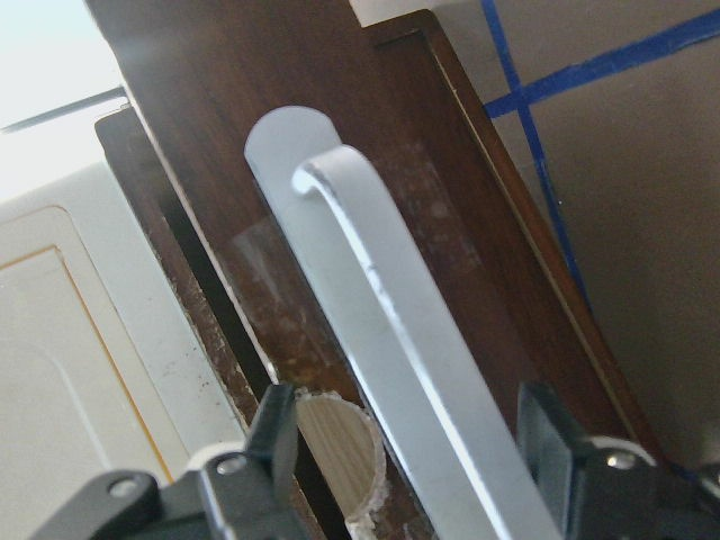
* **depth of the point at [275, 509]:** 82 millimeters
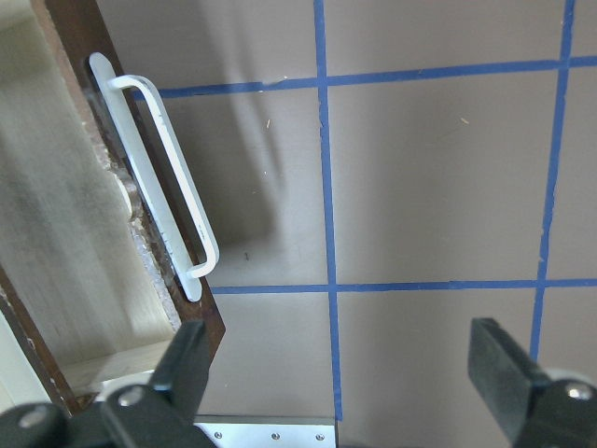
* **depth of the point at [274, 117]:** 466 millimeters
